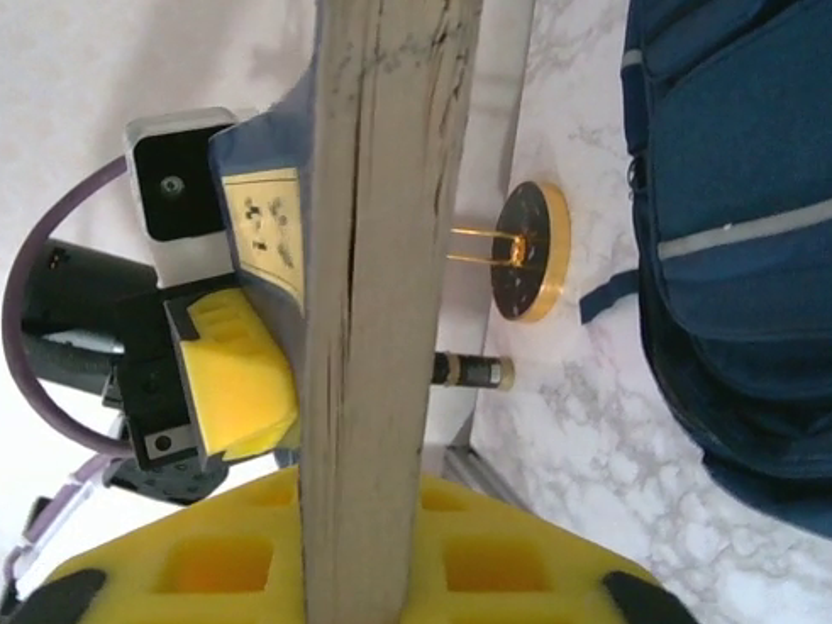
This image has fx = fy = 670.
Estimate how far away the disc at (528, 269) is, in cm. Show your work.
True span ≈ 14.3 cm
Endpoints: (522, 321), (539, 184)
Span in pixels = √((539 - 522)² + (321 - 184)²) = 138 px
Depth = focal length · true span / span in pixels = 670 · 14.3 / 138 = 69.4 cm
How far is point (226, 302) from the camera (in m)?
0.224
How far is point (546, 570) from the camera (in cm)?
6.4
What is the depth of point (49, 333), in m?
0.298
